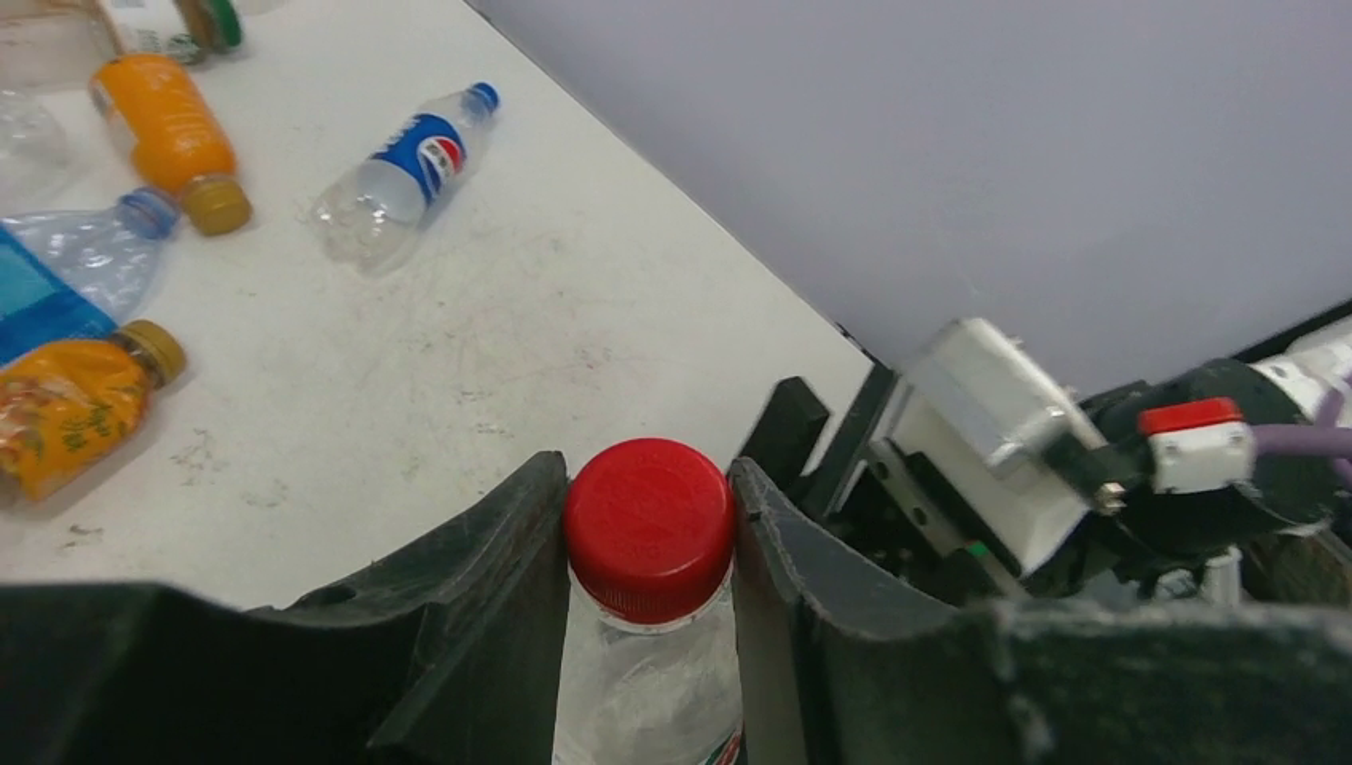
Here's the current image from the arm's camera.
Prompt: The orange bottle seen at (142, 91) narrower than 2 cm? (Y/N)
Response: N

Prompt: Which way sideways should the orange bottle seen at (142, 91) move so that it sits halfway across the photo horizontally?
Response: right

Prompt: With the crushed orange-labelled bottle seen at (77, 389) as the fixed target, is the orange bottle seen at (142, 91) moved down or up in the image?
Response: down

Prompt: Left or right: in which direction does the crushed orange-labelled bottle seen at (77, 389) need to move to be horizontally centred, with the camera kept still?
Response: right

